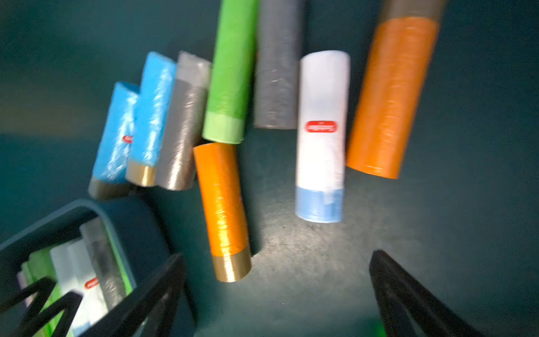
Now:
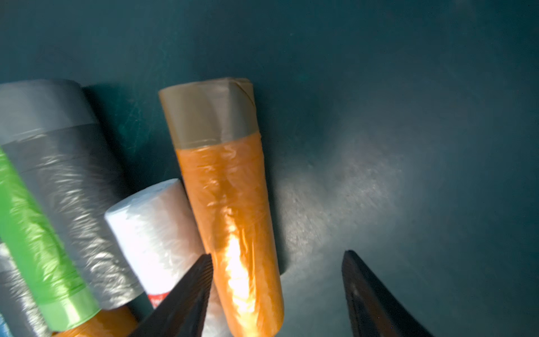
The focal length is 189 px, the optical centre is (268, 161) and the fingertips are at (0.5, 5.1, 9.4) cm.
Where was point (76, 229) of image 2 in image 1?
[281, 59]
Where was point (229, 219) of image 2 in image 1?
[409, 69]
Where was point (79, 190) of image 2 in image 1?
[293, 36]
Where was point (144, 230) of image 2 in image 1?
[334, 69]
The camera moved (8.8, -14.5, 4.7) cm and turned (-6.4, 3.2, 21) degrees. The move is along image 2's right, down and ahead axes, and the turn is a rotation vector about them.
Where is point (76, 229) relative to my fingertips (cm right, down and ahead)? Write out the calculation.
Match in image 1: (281, 59)
Lens distortion: small
Corrected for the turn = (281, 59) rotated by (6.4, -3.2, -21) degrees = (227, 34)
Parallax in y = 34 - 229 = -195 px
Pixels from centre = 34 - 161 = -127 px
Depth = (focal length * move down - pixels from centre * move ahead) / parallax = (189 * (-14.5) - (-127) * 4.7) / (-195) = (-2740.5 - (-596.9)) / (-195) = -2143.6 / (-195) = 11.0 cm
Right of the camera: about -11.2 cm
Down from the camera: about 3.7 cm
Offset = (right, down, depth) - fingertips = (-11.2, 3.7, 11.0) - (0.5, 5.1, 9.4) = (-11.7, -1.4, 1.6) cm
Between the fingers? no
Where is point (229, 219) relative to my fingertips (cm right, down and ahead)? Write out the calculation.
Match in image 1: (409, 69)
Lens distortion: small
Corrected for the turn = (409, 69) rotated by (6.4, -3.2, -21) degrees = (356, 0)
Parallax in y = 0 - 219 = -219 px
Pixels from centre = 0 - 161 = -161 px
Depth = (focal length * move down - pixels from centre * move ahead) / parallax = (189 * (-14.5) - (-161) * 4.7) / (-219) = (-2740.5 - (-756.7)) / (-219) = -1983.8 / (-219) = 9.1 cm
Right of the camera: about -1.9 cm
Down from the camera: about 2.6 cm
Offset = (right, down, depth) - fingertips = (-1.9, 2.6, 9.1) - (0.5, 5.1, 9.4) = (-2.4, -2.5, -0.3) cm
Between the fingers? no
